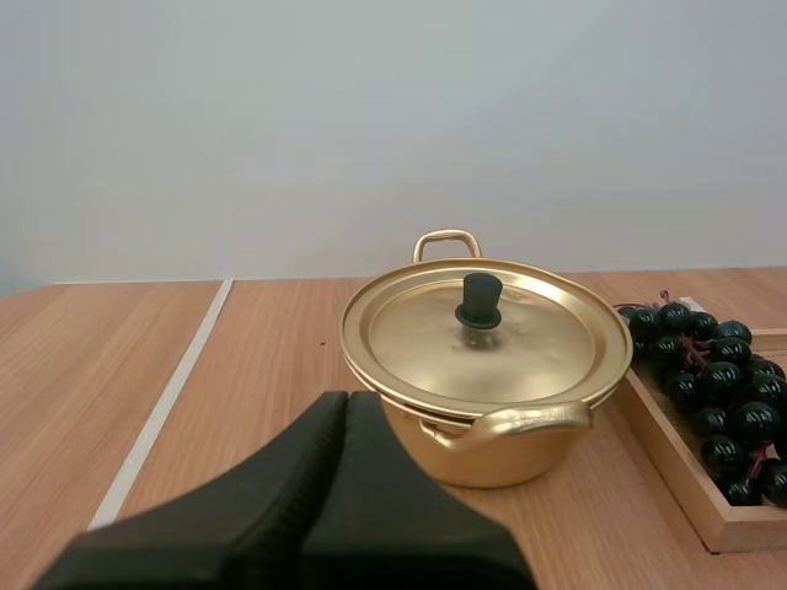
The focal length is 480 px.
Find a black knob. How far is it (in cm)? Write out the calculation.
Position in the image: (480, 312)
Endpoints: (477, 328), (480, 273)
Size in the image = √((480 - 477)² + (328 - 273)²) = 55 px
Real size ≈ 3.2 cm
Distance from the camera = focal length · real size / size in the image = 480 · 3.2 / 55 = 27.9 cm
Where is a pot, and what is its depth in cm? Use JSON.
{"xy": [490, 357], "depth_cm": 25.5}
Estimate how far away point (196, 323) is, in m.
0.420
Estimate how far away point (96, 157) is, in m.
0.420
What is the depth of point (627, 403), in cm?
31.4
